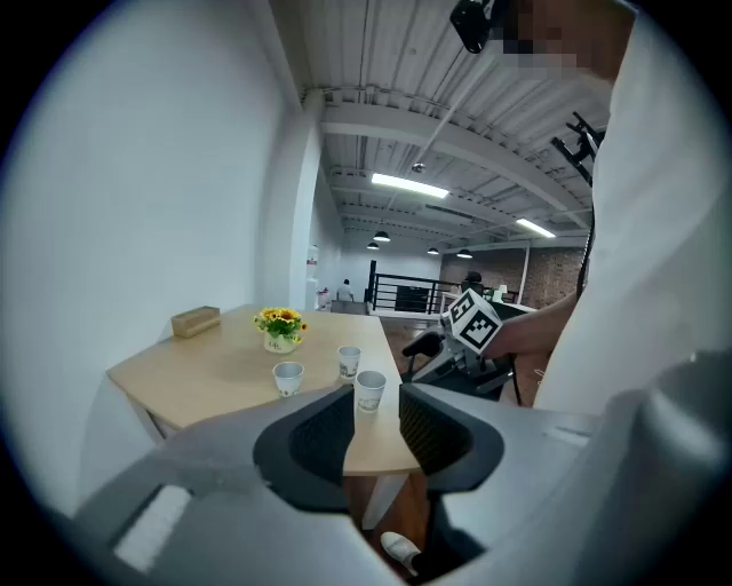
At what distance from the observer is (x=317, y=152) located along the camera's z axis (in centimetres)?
152.7

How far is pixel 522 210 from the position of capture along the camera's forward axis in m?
2.639

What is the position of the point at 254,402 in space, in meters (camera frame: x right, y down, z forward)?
(-0.291, 0.271, 0.350)

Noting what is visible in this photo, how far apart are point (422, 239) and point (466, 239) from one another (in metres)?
1.386

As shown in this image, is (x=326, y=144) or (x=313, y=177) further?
(x=326, y=144)

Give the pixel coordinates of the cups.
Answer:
(371, 388)

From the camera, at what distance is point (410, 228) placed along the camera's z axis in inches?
187.38

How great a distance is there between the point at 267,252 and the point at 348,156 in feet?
7.403

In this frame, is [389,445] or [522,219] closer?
[389,445]

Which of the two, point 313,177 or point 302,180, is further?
point 313,177

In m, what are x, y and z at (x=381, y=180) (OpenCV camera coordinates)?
(0.170, -1.594, 2.119)

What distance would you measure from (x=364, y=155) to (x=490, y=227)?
3.271m

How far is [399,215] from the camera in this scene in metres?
4.487

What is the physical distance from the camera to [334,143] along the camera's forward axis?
209.3 cm

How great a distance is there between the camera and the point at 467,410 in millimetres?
65

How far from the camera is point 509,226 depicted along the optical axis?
3.214 meters

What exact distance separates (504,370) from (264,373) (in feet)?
3.693

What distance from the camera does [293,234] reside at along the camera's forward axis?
1.391 meters
